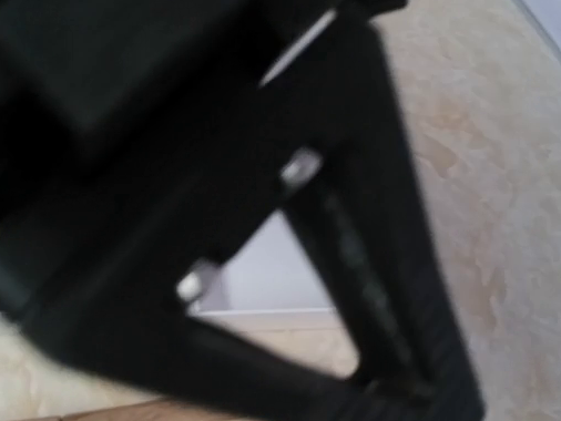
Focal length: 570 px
1. Depth to point (483, 215), please. Answer in cm. Roughly is fine. Digits only.
41
2. Where along the depth axis is point (142, 411), counting from the camera, in cm? Roughly is fine. Digits only.
29
3. Straight-line distance, point (142, 411) to point (319, 150), in cm? Roughly is fine. Digits only.
25
4. Depth to point (69, 358), please. Answer in cm. Roughly is fine. Digits only.
6
5. Tell me if point (67, 334) is beyond 3 cm from the camera. (yes/no)
Yes
6. I'd like to know the distance between point (483, 215) and point (97, 263). Answer in cm. Roughly is fine. Digits only.
39
7. Tell me the distance from the viewpoint to point (399, 362). Answer in cm. Roughly is fine. Digits only.
11
